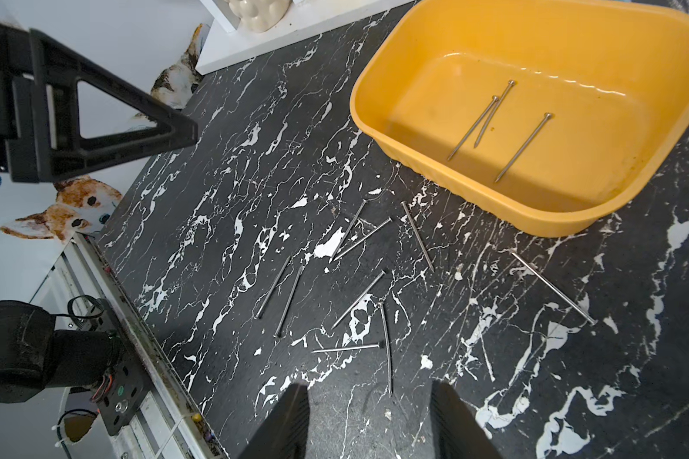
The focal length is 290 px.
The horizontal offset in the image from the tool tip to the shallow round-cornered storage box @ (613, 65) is 7.7 in right.
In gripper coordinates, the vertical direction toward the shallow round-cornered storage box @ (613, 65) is up.
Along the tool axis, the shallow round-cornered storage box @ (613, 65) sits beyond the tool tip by 8.2 in.
